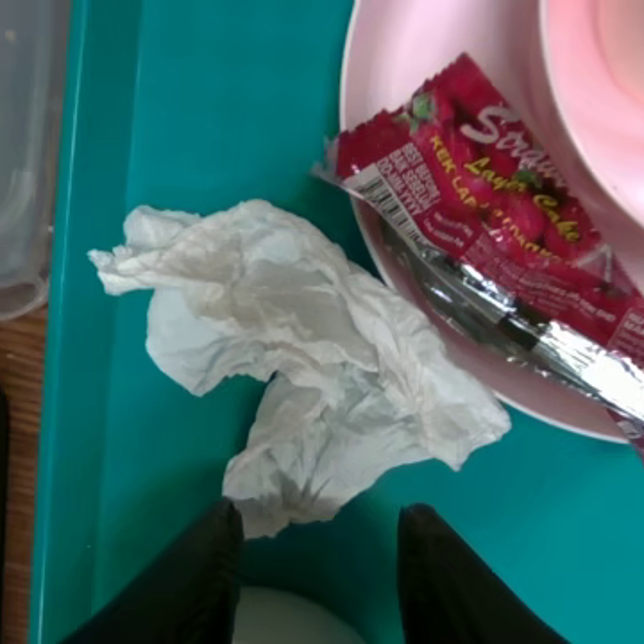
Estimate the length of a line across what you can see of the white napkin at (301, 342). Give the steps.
Actual size ≈ 9.3 cm
Edge pixels: (226, 211), (378, 476)
Apparent size = √((378 - 226)² + (476 - 211)²) = 305 px
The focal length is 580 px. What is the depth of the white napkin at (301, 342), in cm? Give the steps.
Depth = focal length × actual size / apparent size = 580 × 9.3 / 305 = 17.7 cm
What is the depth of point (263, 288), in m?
0.167
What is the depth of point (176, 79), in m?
0.181
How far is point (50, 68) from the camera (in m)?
0.181
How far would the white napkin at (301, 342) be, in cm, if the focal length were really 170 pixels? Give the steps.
Depth = focal length × actual size / apparent size = 170 × 9.3 / 305 = 5.2 cm
